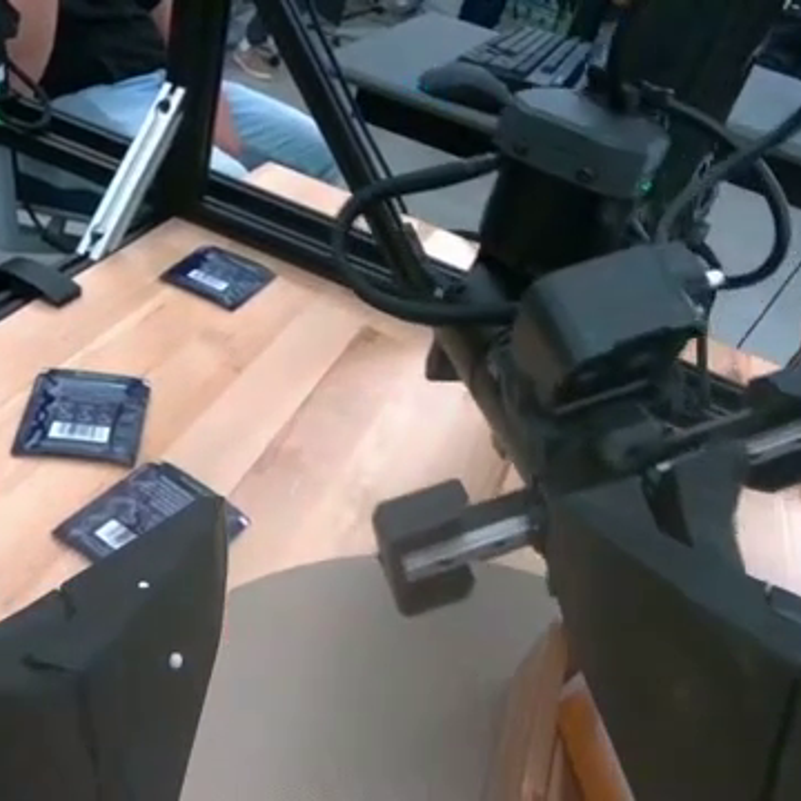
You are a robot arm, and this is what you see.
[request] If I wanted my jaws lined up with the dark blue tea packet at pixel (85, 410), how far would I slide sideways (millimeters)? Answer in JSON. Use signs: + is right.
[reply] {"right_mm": -152}
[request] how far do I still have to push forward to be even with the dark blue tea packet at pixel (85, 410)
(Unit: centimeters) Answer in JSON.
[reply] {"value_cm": 29.2}
